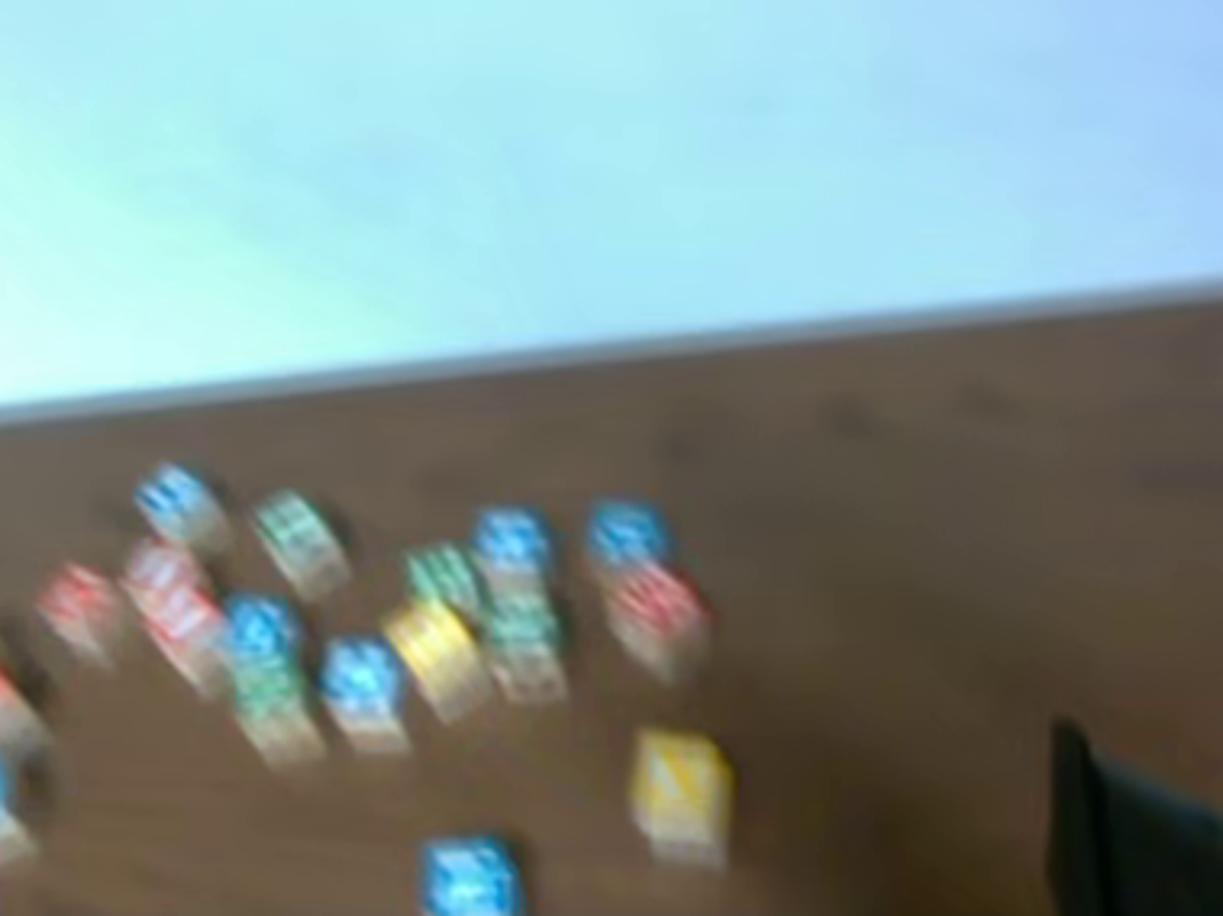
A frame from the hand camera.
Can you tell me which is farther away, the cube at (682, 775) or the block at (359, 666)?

It's the block.

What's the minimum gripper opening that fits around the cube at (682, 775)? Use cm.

3.6 cm wide.

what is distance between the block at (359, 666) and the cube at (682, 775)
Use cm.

Best guess: 15.4 cm.

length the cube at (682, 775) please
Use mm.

Best guess, 52 mm.

